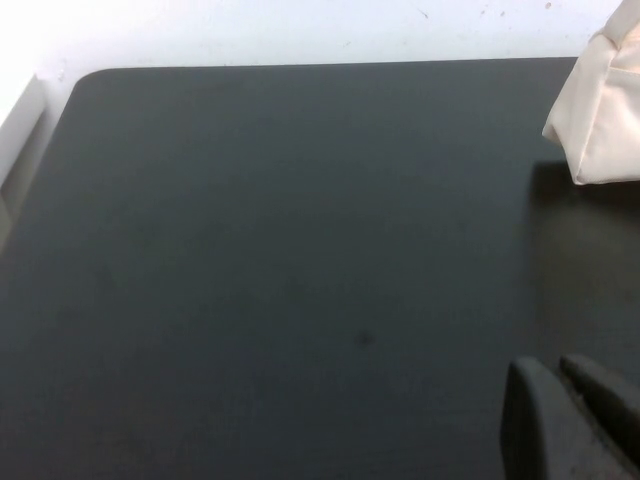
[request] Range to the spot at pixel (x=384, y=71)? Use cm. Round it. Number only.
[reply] 56
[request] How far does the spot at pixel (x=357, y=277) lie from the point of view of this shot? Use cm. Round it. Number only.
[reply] 35
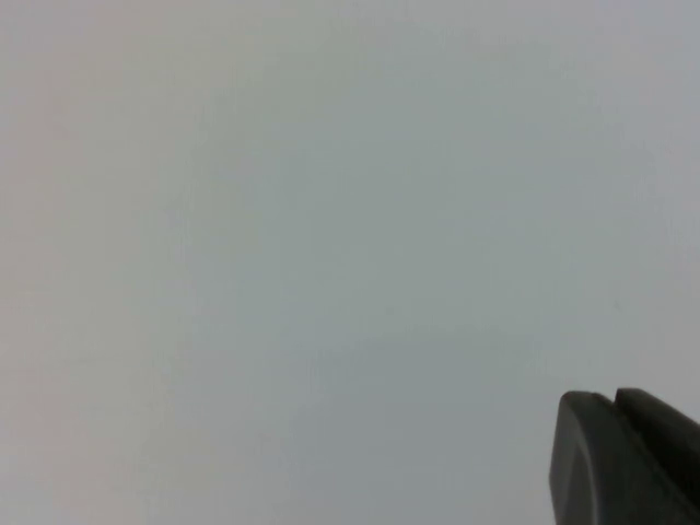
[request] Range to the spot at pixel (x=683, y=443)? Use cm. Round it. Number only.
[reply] 9
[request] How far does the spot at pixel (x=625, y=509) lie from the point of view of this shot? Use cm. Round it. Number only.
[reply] 8
